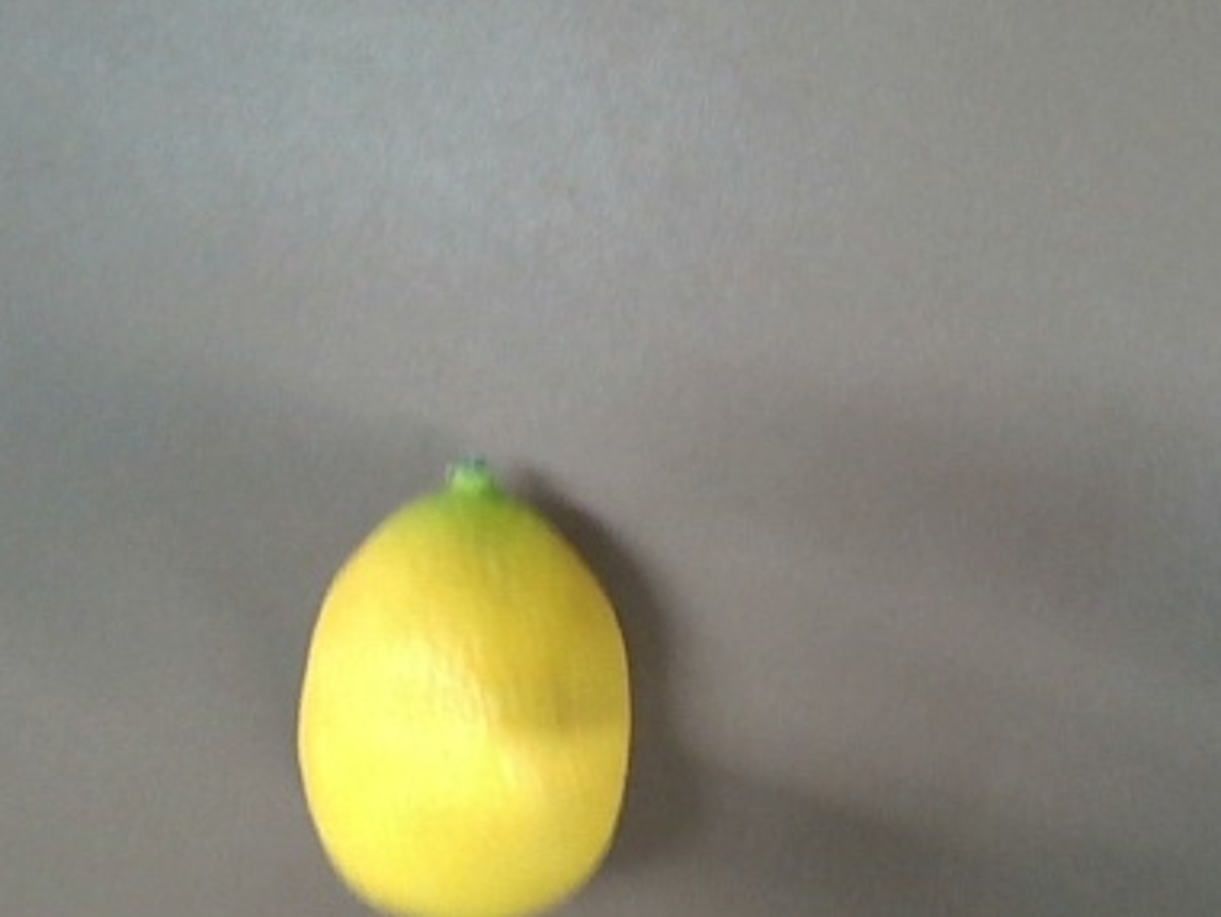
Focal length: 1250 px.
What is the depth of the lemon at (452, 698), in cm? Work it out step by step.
Real size ≈ 5.8 cm
Edges: (302, 698), (629, 698)
Size in pixels = 629 - 302 = 327 px
Distance = focal length × real size / size in pixels = 1250 × 5.8 / 327 = 22.2 cm
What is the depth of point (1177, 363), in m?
0.257
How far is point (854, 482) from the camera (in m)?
0.264
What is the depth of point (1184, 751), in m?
0.273
